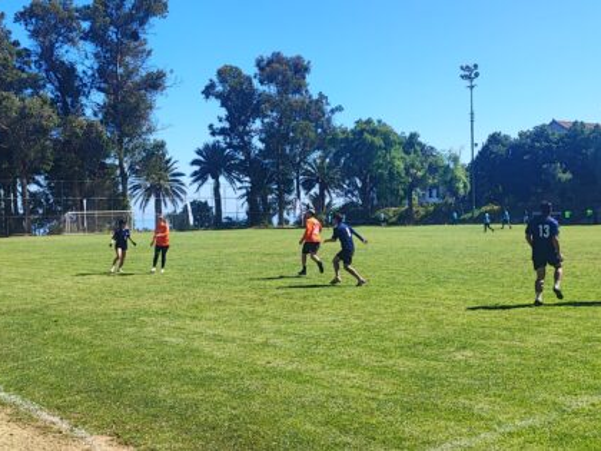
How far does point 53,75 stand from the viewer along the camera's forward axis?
70.6m

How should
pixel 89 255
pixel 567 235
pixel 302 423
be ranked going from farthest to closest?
pixel 567 235 > pixel 89 255 > pixel 302 423

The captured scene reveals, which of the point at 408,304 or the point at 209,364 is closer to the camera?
the point at 209,364

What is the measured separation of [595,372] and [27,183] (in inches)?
2639

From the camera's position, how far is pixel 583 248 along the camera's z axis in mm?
25635

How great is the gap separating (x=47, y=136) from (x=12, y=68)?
808 cm

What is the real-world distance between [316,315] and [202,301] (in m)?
3.13

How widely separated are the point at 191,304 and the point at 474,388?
756cm

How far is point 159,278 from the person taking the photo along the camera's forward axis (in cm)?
1828

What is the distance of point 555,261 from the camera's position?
1191 cm

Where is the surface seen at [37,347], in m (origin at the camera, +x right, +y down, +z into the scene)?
(-3.57, 1.66, 9.40)

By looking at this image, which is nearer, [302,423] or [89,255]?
[302,423]

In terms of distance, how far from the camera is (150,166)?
237 feet

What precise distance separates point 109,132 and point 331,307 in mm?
63686

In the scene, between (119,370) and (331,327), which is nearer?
(119,370)

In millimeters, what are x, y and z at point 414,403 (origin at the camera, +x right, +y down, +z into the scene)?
(1032, 1609, 6144)

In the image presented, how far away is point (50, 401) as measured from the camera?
22.1 ft

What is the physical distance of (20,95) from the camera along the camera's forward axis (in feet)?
217

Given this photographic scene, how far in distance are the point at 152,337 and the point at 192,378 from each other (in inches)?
105

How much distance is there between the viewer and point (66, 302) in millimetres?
13886

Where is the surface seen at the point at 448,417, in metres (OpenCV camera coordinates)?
(1.25, 1.61, 5.70)

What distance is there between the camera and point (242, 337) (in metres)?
9.57

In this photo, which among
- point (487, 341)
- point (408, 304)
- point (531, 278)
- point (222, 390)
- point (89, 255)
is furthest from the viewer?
point (89, 255)
